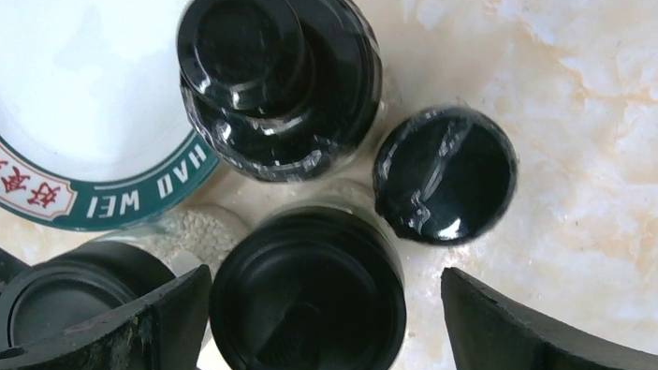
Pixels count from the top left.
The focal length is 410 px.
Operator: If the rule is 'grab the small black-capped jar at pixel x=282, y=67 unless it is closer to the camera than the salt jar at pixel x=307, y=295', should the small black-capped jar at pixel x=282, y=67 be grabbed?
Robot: no
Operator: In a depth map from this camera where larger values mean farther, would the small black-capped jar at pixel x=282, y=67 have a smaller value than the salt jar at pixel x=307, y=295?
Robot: yes
